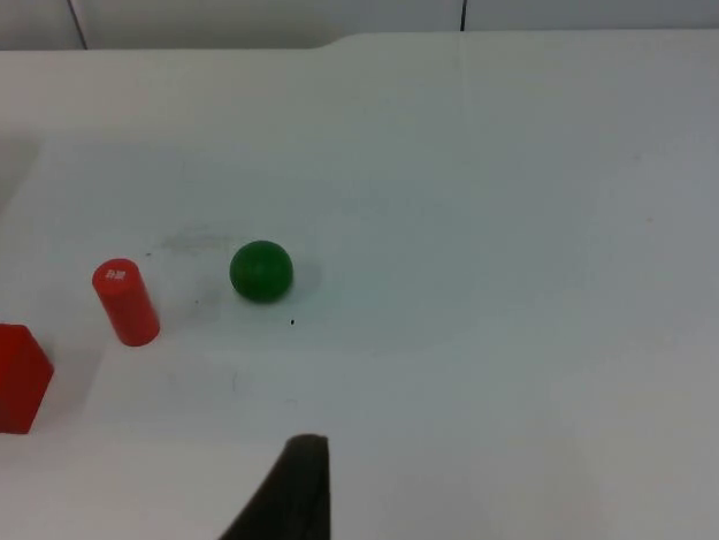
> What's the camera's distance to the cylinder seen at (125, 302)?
17.2 inches.
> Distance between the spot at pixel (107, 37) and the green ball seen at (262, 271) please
roughly 16.3 inches
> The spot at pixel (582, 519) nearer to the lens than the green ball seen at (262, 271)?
Yes.
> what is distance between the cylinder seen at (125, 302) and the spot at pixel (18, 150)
Looks like 10.2 inches.
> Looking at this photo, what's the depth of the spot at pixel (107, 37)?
It's about 29.4 inches away.
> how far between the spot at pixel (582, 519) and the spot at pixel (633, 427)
Best guess: 2.8 inches.
